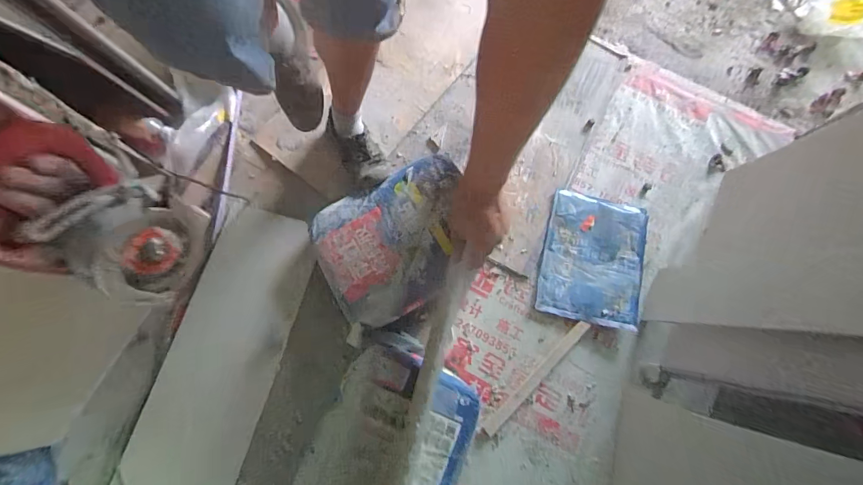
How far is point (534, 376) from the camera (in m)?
0.90
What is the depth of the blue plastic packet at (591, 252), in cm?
97.8
